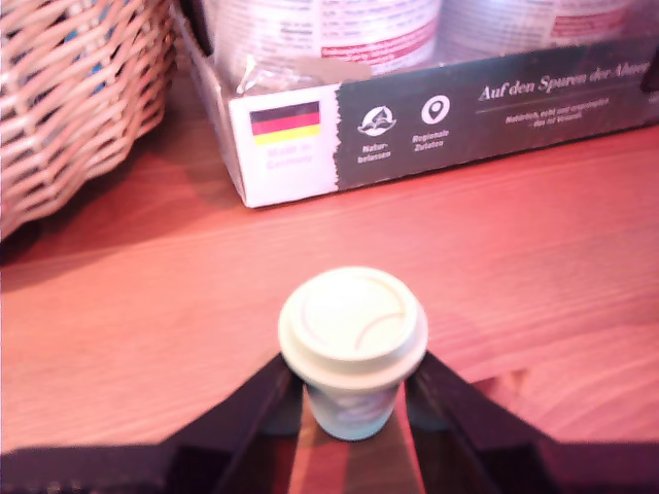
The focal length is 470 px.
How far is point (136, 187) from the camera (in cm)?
21.5
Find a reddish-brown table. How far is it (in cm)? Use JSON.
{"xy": [535, 236], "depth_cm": 19.3}
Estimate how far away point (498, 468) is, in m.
0.067
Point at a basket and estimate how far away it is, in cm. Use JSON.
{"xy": [73, 104], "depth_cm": 16.7}
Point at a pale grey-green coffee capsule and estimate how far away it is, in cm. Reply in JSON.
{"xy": [354, 329], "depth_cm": 9.7}
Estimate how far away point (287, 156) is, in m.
0.185
